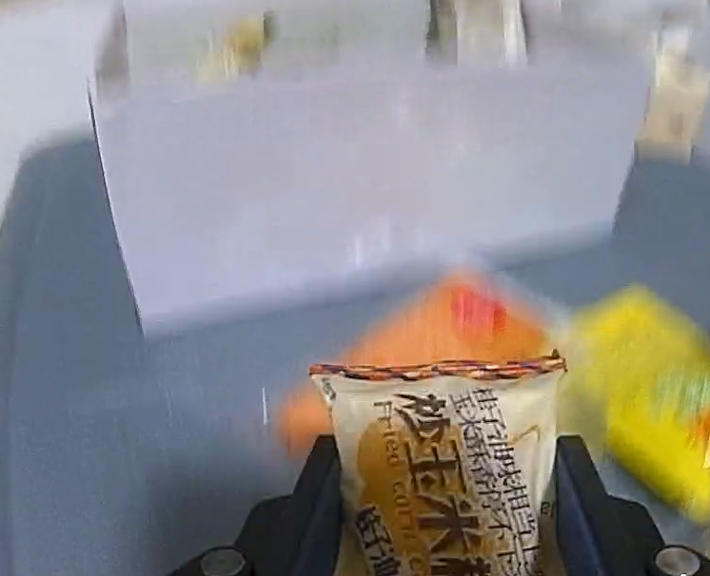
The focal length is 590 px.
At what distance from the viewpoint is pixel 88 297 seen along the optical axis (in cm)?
29.8

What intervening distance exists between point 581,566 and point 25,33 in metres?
0.507

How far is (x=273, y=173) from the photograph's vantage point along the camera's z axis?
25.0 cm

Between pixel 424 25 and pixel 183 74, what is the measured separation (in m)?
0.190

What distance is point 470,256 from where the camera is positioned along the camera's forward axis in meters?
0.322

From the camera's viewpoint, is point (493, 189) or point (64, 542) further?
point (493, 189)

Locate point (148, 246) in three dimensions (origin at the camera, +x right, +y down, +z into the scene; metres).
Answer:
(-0.093, -0.019, 0.252)

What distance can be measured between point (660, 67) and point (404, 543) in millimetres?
457

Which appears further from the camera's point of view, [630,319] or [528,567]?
[630,319]

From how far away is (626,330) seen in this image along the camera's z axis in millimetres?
265

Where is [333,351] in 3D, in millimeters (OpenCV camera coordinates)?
(-10, 29, 271)

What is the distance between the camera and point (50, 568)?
0.180m

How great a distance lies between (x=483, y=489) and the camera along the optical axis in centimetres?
10.3

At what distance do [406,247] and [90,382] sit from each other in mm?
172

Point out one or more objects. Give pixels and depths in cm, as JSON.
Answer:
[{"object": "cream-and-brown fried corn cake packet", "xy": [448, 512], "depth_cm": 10.1}, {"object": "white rectangular cardboard box", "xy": [367, 184], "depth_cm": 27.0}]

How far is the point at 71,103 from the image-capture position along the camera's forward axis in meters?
0.444

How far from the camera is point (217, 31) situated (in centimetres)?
38.7

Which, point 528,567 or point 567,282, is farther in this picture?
point 567,282
